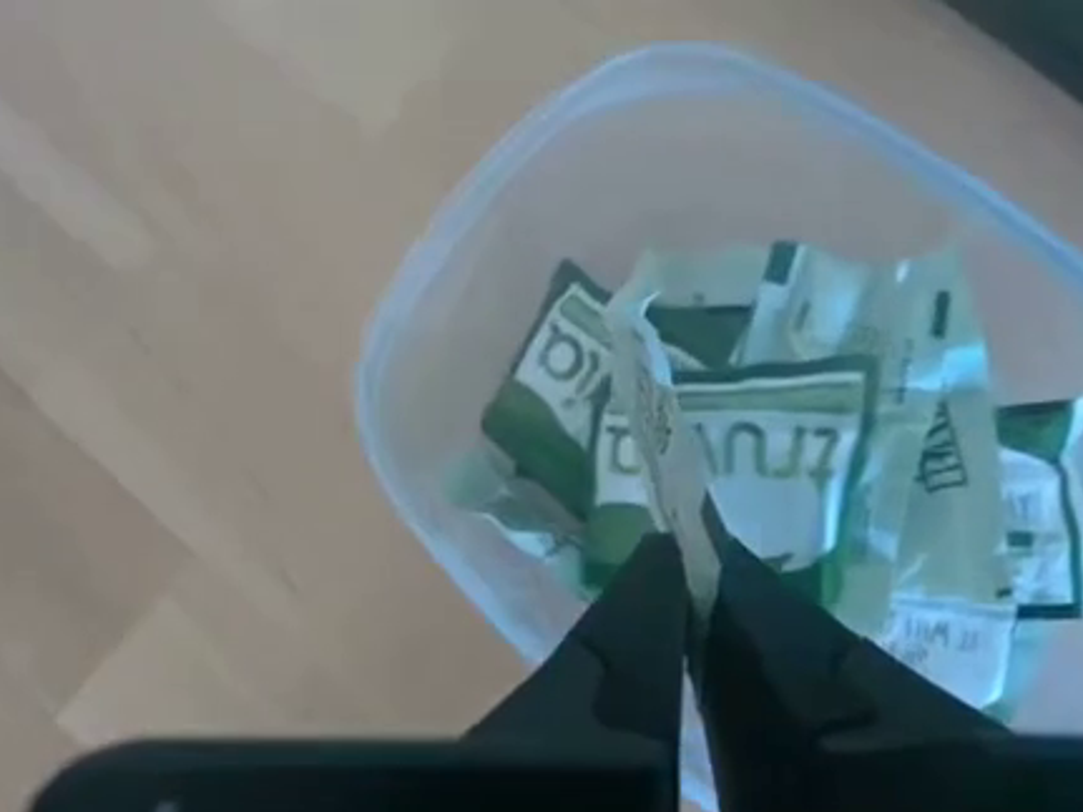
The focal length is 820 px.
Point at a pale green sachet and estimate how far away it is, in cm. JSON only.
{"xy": [1056, 536], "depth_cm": 13.5}
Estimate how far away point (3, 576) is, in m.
0.175
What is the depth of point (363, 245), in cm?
17.6
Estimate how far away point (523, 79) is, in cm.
17.7
